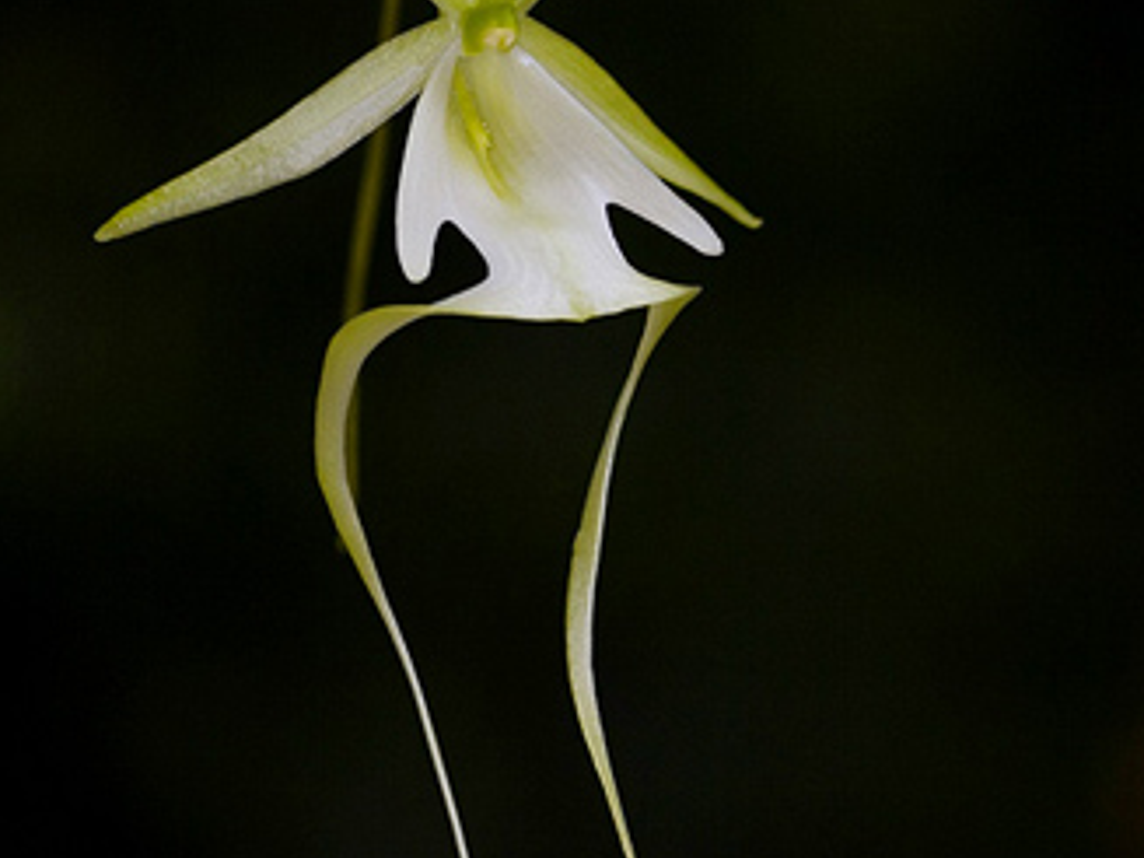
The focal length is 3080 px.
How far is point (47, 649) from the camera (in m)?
0.30
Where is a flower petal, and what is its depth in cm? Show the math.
Location: (299, 131)
Edge pixels: (96, 236), (456, 36)
Span in pixels = √((456 - 96)² + (236 - 36)²) = 412 px
Real span ≈ 2.4 cm
Depth = focal length × real span / span in pixels = 3080 × 2.4 / 412 = 17.9 cm
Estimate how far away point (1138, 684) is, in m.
0.32
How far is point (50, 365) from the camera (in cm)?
32.4
